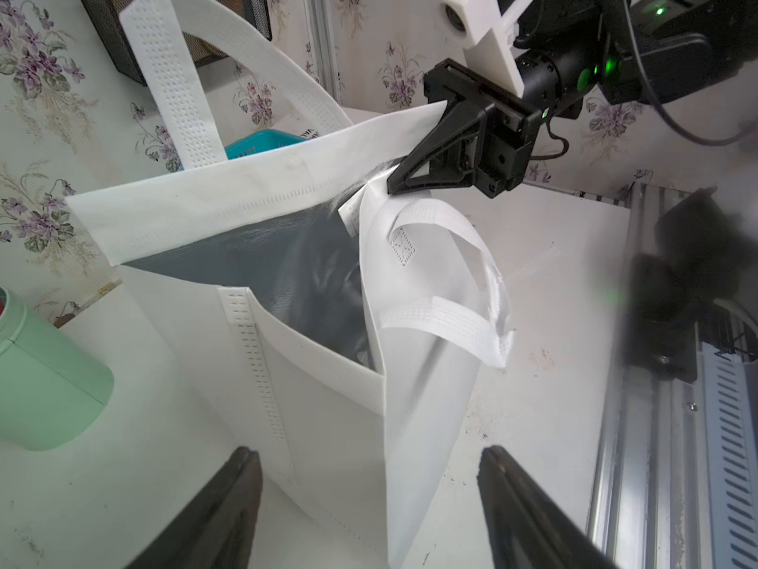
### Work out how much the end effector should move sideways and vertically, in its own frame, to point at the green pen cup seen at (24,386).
The in-plane displacement from the gripper axis to the green pen cup seen at (24,386) amounts to 34.6 centimeters left and 14.4 centimeters down.

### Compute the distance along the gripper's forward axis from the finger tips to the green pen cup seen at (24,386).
The remaining forward travel before the fingers are even with the green pen cup seen at (24,386) is 17.7 centimeters.

